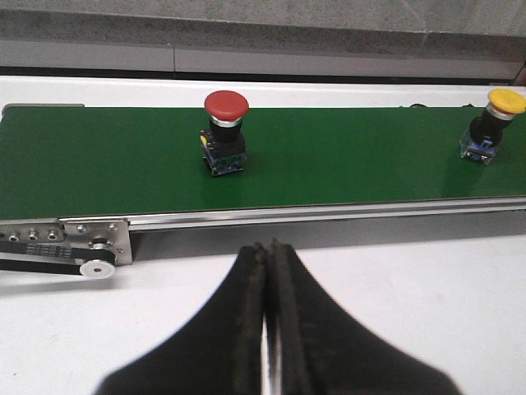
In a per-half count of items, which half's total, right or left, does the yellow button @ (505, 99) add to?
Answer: right
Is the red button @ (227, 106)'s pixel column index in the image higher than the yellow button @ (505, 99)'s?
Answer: no
